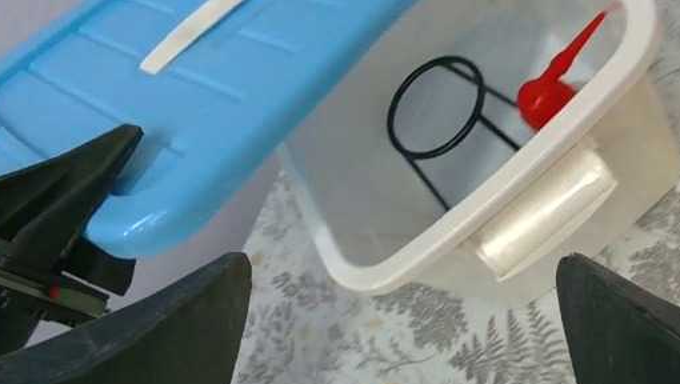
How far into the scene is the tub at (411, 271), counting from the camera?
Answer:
30.6 cm
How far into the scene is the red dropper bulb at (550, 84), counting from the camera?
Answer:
31.5 cm
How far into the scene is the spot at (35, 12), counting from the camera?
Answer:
58.6 cm
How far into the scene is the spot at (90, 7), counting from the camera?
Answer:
42.7 cm
